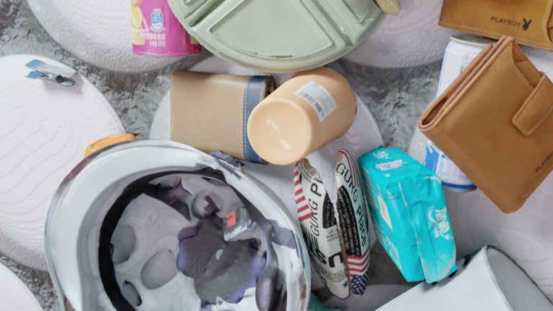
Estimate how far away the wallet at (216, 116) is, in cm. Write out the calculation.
Endpoints: (170, 87), (275, 87)
True span ≈ 10.8 cm
Span in the image = 275 - 170 = 105 px
Focal length ≈ 660 px
Distance = focal length × true span / span in the image = 660 × 10.8 / 105 = 67.9 cm
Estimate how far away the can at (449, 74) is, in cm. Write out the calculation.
Endpoints: (468, 35), (447, 188)
True span ≈ 13.9 cm
Span in the image = √((468 - 447)² + (188 - 35)²) = 154 px
Distance = focal length × true span / span in the image = 660 × 13.9 / 154 = 59.6 cm
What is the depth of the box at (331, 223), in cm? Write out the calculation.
Endpoints: (320, 151), (345, 298)
True span ≈ 14.1 cm
Span in the image = √((345 - 320)² + (298 - 151)²) = 149 px
Distance = focal length × true span / span in the image = 660 × 14.1 / 149 = 62.5 cm
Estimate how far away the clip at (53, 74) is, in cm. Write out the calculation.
Endpoints: (25, 64), (75, 75)
True span ≈ 5.7 cm
Span in the image = √((75 - 25)² + (75 - 64)²) = 51 px
Distance = focal length × true span / span in the image = 660 × 5.7 / 51 = 73.8 cm
